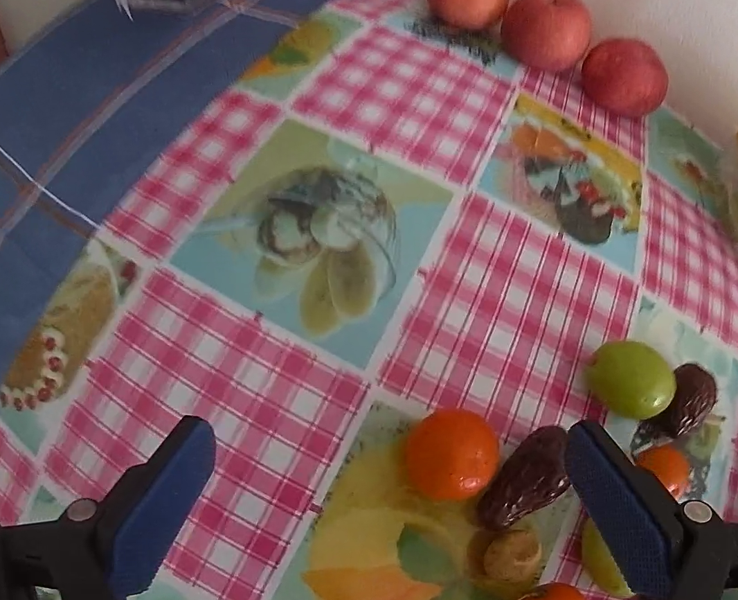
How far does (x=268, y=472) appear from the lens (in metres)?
0.169

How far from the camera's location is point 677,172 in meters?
0.285

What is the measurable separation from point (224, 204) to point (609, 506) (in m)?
0.215

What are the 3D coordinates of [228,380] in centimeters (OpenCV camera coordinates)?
(-6.4, 3.6, 18.2)

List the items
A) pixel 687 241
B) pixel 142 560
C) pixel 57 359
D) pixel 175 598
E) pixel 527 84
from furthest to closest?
pixel 527 84, pixel 687 241, pixel 57 359, pixel 175 598, pixel 142 560

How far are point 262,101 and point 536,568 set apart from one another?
29.8cm

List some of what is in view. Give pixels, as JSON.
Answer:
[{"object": "desk", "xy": [34, 140]}]

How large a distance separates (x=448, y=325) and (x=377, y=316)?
0.115 ft

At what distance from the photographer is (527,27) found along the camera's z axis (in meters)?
0.269

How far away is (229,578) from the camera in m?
0.148

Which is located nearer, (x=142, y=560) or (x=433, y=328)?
(x=142, y=560)

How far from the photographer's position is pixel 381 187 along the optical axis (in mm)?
229

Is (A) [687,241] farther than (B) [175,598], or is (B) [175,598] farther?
(A) [687,241]

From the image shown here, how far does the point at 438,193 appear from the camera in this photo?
232mm

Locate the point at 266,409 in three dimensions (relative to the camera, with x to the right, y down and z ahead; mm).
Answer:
(-45, 48, 179)

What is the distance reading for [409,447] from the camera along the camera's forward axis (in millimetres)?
162

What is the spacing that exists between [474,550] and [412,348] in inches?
3.97

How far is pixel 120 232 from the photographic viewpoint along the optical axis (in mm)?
202
